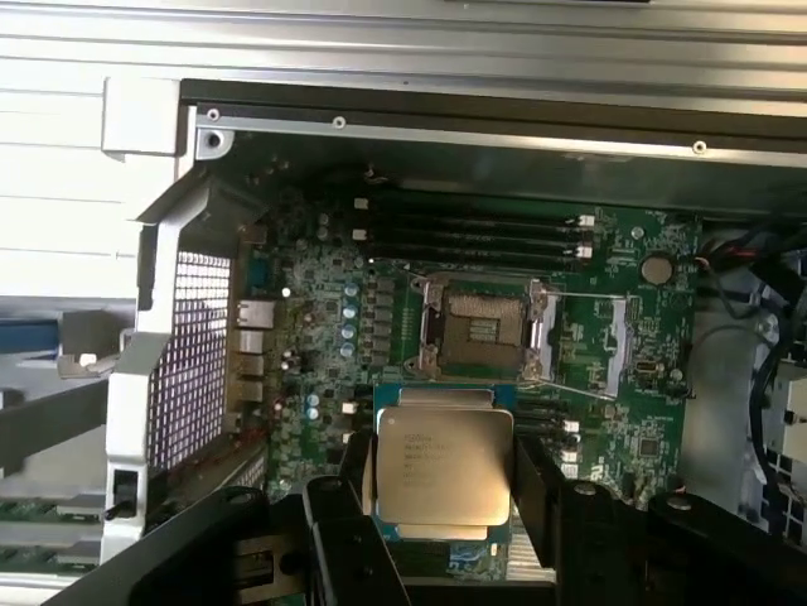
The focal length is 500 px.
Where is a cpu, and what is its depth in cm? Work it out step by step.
Location: (444, 467)
Edge pixels: (437, 539), (441, 388)
Size in pixels = sqrt((441 - 437)^2 + (539 - 388)^2) = 151 px
Actual size: about 4.2 cm
Distance = focal length * actual size / size in pixels = 500 * 4.2 / 151 = 13.9 cm
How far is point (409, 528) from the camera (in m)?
0.140
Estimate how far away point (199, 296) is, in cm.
26.1
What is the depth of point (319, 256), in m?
0.348
